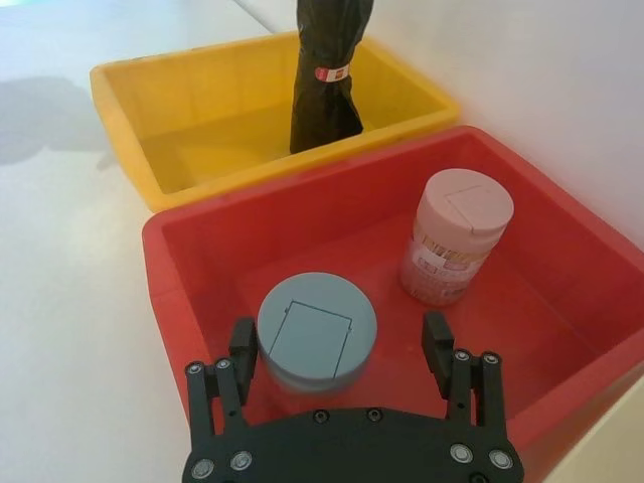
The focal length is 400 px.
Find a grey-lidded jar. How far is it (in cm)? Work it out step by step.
Position in the image: (316, 331)
Opposite edges: (273, 369), (358, 288)
Apparent span = sqrt((358 - 273)^2 + (369 - 288)^2) = 117 px
True span: about 5.0 cm
Distance from the camera = focal length * true span / apparent span = 400 * 5.0 / 117 = 17.1 cm
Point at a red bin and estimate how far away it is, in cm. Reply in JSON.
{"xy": [190, 261], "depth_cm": 23.5}
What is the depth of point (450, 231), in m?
0.210
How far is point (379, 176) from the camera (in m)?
0.265
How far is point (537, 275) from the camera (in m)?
0.268
